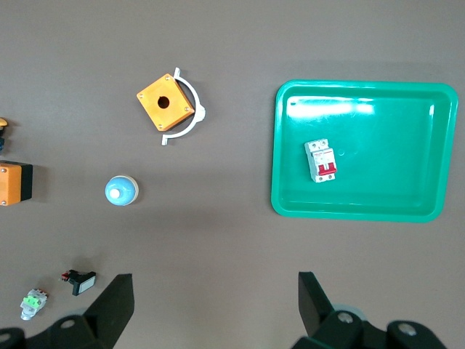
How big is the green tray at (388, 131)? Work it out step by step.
Physical size ≈ 33.5 cm
Edges: (274, 146), (451, 153)
Apparent size = √((451 − 274)² + (153 − 146)²) = 177 px
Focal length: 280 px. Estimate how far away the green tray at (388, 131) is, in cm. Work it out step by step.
Depth = focal length × physical size ÷ apparent size = 280 × 33.5 ÷ 177 = 53.0 cm
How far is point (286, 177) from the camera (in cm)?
57.3
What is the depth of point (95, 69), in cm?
56.3
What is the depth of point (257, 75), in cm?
54.8
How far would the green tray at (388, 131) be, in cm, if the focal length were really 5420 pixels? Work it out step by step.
Depth = focal length × physical size ÷ apparent size = 5420 × 33.5 ÷ 177 = 1025.8 cm
